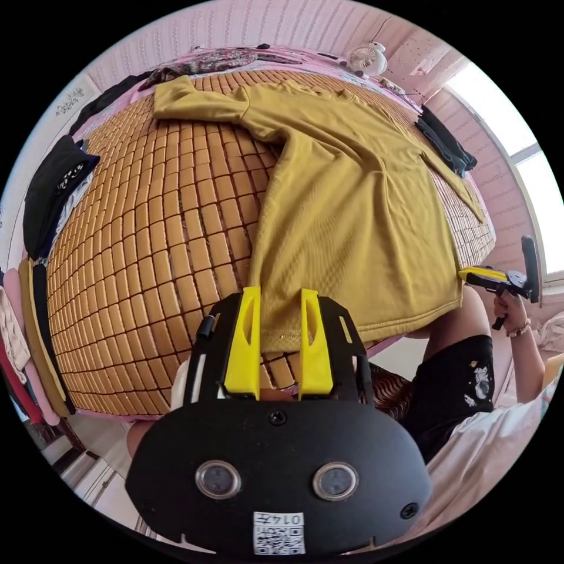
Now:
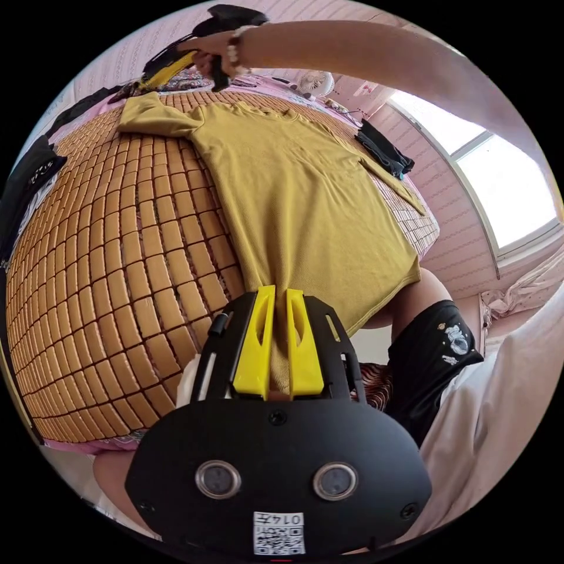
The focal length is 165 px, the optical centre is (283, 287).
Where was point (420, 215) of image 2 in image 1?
[479, 222]
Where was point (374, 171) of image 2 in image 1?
[435, 167]
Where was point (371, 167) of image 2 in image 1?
[432, 161]
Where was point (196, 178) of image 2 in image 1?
[236, 168]
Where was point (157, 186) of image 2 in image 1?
[195, 177]
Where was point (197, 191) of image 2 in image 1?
[236, 183]
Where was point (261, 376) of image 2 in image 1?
moved
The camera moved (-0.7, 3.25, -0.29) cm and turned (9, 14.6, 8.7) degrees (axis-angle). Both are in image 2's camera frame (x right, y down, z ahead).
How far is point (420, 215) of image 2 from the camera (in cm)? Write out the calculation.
Match in image 1: (479, 222)
Lens distortion: too large to triangulate
Estimated depth ≈ 50.0 cm
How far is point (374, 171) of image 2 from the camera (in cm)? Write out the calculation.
Match in image 1: (435, 167)
Lens distortion: too large to triangulate
Estimated depth ≈ 37.9 cm
